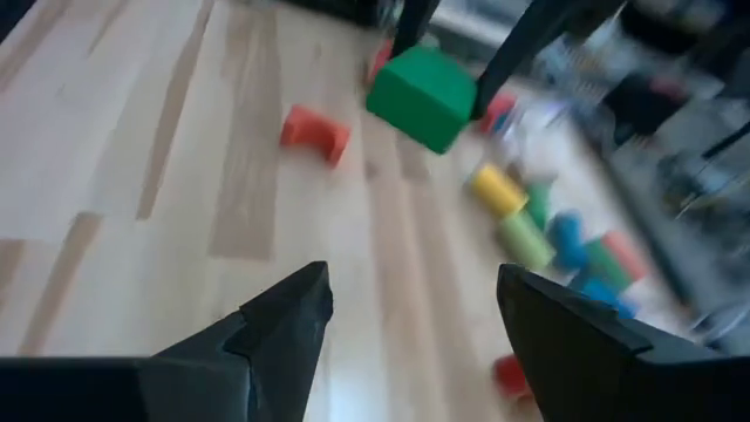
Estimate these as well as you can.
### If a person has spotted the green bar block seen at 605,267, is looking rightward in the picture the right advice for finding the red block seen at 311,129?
No.

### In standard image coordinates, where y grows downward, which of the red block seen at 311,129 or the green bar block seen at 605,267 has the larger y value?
The green bar block.

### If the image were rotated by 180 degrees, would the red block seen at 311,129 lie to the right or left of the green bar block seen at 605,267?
Right.

